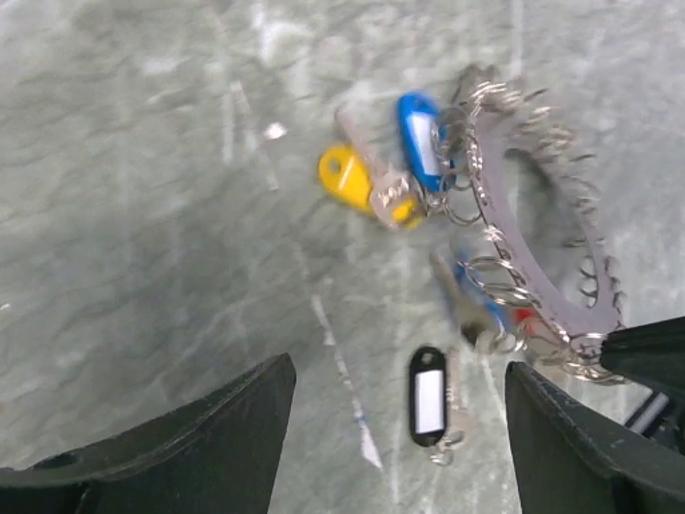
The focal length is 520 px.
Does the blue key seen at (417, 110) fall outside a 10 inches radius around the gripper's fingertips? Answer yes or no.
No
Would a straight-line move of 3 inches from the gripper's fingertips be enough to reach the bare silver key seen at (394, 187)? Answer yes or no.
No
